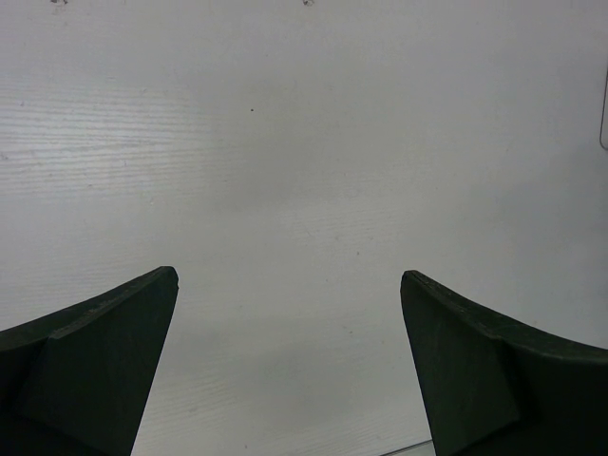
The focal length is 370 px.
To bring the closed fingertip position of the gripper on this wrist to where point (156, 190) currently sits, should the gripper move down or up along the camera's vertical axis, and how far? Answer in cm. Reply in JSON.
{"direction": "up", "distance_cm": 5.1}

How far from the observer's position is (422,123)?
1.223ft

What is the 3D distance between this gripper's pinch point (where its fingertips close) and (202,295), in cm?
17.4

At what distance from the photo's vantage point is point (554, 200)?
425 millimetres

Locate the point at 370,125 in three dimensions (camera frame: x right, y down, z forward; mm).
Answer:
(67, -103, 355)

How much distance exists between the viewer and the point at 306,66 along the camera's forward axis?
33.7cm

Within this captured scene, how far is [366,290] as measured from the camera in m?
0.35

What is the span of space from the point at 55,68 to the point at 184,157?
112 mm

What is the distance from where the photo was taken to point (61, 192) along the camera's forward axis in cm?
27.4

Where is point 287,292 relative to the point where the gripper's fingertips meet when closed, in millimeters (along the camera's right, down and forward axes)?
(-6, 34, 176)

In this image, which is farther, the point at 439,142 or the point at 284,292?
the point at 439,142

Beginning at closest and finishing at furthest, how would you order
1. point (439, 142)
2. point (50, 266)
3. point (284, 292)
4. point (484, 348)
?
point (484, 348), point (50, 266), point (284, 292), point (439, 142)

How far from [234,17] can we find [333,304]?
26.7cm

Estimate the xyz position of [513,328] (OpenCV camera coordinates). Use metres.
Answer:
(0.051, 0.022, 0.087)

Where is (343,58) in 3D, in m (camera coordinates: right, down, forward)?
(0.041, -0.165, 0.349)

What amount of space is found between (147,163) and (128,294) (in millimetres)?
208

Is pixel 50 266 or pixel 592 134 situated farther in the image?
pixel 592 134

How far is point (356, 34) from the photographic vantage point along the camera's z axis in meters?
0.35

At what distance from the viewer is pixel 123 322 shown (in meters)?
0.10

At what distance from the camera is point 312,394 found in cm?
32.9

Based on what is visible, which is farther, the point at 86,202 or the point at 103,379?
the point at 86,202

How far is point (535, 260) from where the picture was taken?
1.358 feet

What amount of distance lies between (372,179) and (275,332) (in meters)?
0.17

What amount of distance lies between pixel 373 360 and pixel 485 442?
0.28 metres

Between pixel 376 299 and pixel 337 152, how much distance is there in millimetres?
143

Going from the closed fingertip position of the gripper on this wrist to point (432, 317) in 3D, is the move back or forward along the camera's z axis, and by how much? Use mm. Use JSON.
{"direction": "back", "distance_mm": 36}

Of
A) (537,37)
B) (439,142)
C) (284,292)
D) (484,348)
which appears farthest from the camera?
(537,37)
